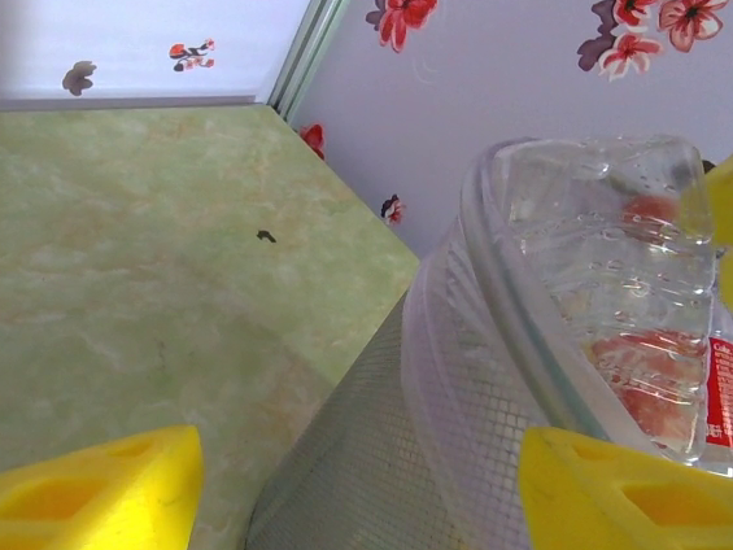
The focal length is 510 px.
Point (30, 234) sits 399 mm from the camera.
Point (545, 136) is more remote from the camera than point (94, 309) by 213 mm.
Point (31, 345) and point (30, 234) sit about 107 mm from each other.
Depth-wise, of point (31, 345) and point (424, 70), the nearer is point (31, 345).
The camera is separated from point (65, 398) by 332 mm.
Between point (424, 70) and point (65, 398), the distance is 551 mm.
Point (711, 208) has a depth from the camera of 176 mm.
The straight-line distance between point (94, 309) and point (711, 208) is 393 mm.
